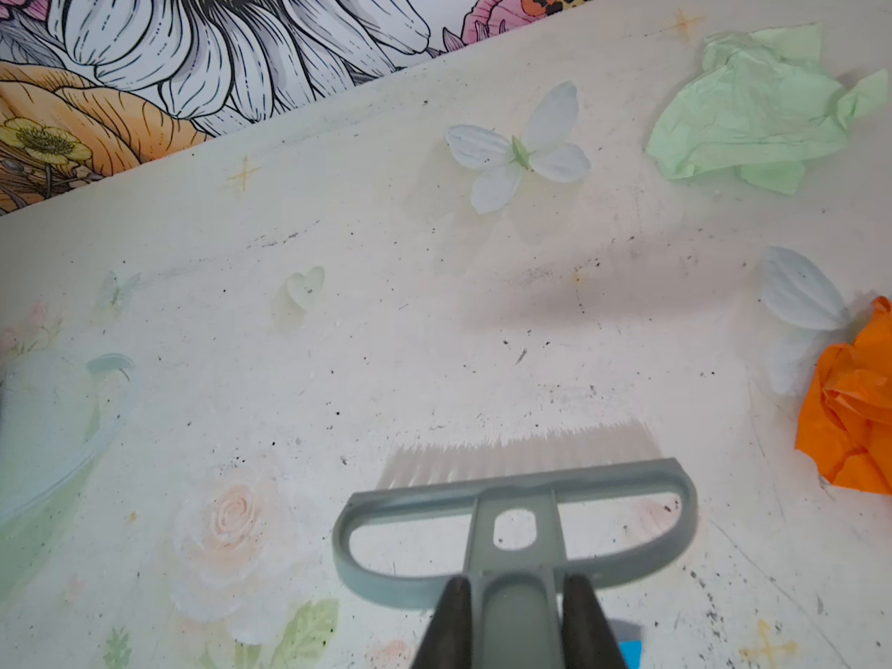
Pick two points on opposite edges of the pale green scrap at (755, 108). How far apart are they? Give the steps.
True span ~ 8.6 cm
Endpoints: (703, 72), (822, 156)
Span in the image = sqrt((822 - 703)**2 + (156 - 72)**2) = 146 px
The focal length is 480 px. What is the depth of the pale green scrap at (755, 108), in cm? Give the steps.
Depth = focal length * true span / span in the image = 480 * 8.6 / 146 = 28.3 cm
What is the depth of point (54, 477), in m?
0.37
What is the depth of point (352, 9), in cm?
37.4
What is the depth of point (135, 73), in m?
0.40
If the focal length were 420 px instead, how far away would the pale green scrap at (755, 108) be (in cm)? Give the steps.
Depth = focal length * true span / span in the image = 420 * 8.6 / 146 = 24.7 cm
